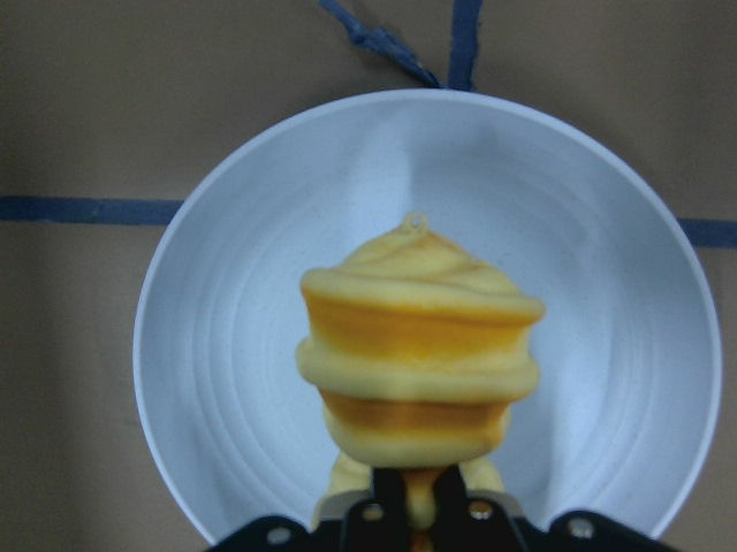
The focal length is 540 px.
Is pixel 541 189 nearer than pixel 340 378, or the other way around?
pixel 340 378

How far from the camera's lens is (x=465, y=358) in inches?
4.86

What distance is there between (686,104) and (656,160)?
20mm

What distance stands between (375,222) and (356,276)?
7.3cm

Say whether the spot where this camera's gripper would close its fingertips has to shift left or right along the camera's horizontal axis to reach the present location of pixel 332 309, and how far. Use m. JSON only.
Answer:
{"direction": "left", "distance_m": 0.021}

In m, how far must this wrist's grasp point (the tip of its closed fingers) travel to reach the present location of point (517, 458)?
0.07

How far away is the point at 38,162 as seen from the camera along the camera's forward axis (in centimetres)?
20.5

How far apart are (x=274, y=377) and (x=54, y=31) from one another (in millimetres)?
152

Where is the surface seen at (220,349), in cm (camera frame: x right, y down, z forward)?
(-5.8, 2.8, 20.8)

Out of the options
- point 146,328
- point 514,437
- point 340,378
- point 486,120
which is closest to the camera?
point 340,378

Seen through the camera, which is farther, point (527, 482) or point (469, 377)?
point (527, 482)

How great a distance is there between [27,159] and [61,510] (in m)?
0.15

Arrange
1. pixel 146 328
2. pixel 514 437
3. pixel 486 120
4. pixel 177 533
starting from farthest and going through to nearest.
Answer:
pixel 177 533, pixel 514 437, pixel 146 328, pixel 486 120

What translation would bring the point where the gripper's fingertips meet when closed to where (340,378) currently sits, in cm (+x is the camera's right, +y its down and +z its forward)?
(-1.9, -3.4, -3.8)

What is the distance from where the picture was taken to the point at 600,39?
0.18 metres

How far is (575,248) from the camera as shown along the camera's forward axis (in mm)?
186

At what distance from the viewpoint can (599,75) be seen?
0.18 meters

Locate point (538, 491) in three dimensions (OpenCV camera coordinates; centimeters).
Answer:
(6.5, 8.4, 20.9)

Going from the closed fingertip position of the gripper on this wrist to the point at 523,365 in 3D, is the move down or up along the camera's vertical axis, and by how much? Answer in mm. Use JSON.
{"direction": "up", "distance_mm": 36}

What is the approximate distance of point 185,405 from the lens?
0.21 meters

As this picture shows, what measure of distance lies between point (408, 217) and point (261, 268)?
0.192 ft

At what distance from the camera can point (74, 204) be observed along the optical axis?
0.21 meters

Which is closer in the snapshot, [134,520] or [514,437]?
[514,437]

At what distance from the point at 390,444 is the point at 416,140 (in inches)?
3.94

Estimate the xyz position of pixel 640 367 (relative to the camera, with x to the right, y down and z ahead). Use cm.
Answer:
(9.5, 3.2, 18.9)

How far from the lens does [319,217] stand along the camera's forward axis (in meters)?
0.20

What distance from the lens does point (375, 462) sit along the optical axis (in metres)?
0.12
